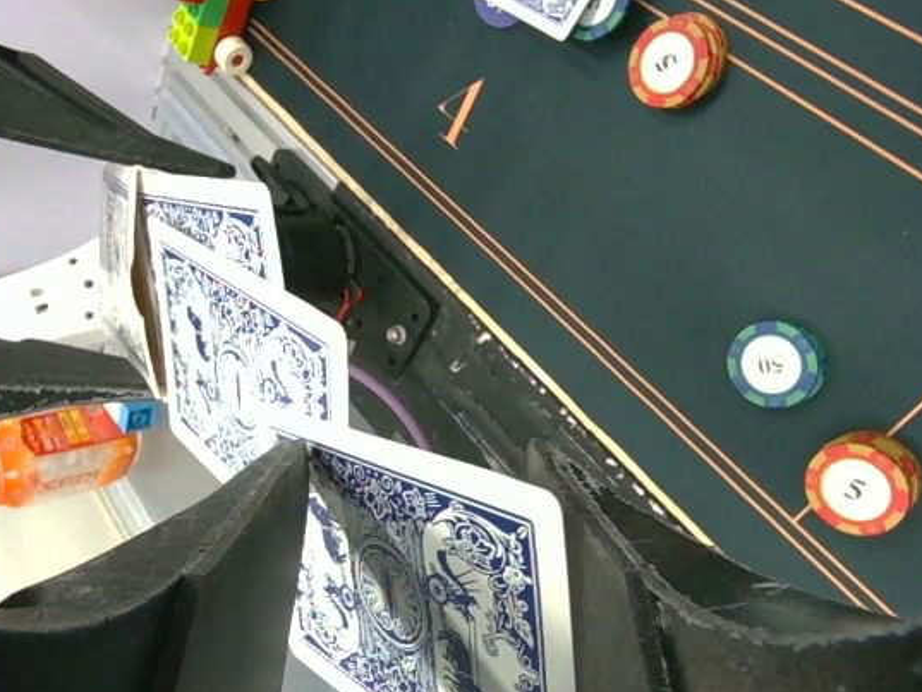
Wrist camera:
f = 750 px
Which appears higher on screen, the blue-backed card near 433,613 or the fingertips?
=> the fingertips
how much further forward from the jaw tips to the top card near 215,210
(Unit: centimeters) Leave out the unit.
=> 5.3
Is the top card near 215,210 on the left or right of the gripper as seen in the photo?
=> left
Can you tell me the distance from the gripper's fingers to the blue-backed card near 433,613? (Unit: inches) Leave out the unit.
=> 1.0
